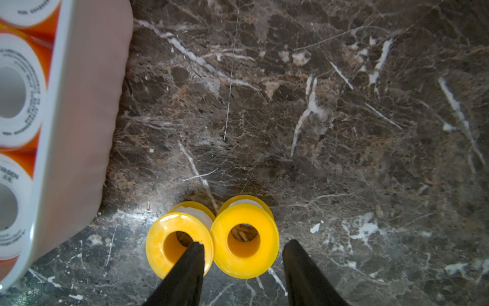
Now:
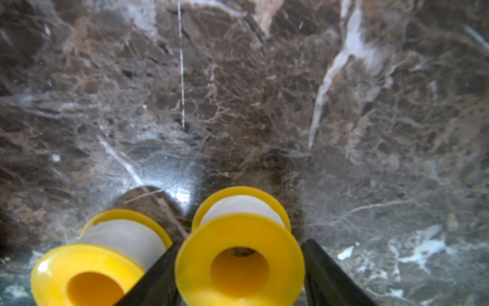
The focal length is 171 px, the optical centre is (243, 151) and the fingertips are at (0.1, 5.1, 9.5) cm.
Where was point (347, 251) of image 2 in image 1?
[316, 227]
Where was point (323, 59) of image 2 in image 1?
[297, 112]
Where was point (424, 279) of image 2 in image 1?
[368, 254]
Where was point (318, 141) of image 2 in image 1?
[296, 153]
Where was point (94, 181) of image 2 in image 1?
[168, 165]
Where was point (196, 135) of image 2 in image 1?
[230, 144]
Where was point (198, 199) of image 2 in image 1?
[226, 182]
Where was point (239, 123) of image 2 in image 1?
[254, 140]
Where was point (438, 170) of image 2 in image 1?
[365, 176]
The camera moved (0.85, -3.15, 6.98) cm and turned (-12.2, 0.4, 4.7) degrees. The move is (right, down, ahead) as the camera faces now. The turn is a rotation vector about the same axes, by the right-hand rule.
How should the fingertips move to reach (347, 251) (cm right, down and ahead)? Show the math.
Same point in image 1: (316, 227)
Lens distortion: small
Corrected for the turn = (316, 227) rotated by (12.2, -0.4, -4.7) degrees = (314, 181)
Shift in y = 181 − 251 = -70 px
Pixels from centre = 181 − 151 = 30 px
Depth = (focal length × move down − pixels from centre × move ahead) / shift = (171 × (-3.15) − 30 × 6.98) / (-70) = (-538.65 − 209.4) / (-70) = -748.05 / (-70) = 10.7 cm
Right of the camera ≈ 6.5 cm
Down from the camera ≈ 5.8 cm
Offset = (right, down, depth) − fingertips = (6.5, 5.8, 10.7) − (0.1, 5.1, 9.5) = (6.4, 0.7, 1.2) cm
If I closed now, would that point be between the fingertips? no
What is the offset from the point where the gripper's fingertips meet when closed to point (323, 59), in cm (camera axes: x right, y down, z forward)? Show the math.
Same point in image 1: (297, 112)
Lens distortion: small
Corrected for the turn = (297, 112) rotated by (12.2, -0.4, -4.7) degrees = (295, 67)
Shift in x = 295 − 323 = -28 px
Pixels from centre = 295 − 243 = 52 px
Depth = (focal length × move right − pixels from centre × move ahead) / shift = (171 × 0.85 − 52 × 6.98) / (-28) = (145.35 − 362.96) / (-28) = -217.61 / (-28) = 7.8 cm
Right of the camera ≈ 3.6 cm
Down from the camera ≈ -3.9 cm
Offset = (right, down, depth) − fingertips = (3.6, -3.9, 7.8) − (0.1, 5.1, 9.5) = (3.5, -9.0, -1.7) cm
If I closed now, would that point be between the fingertips? no
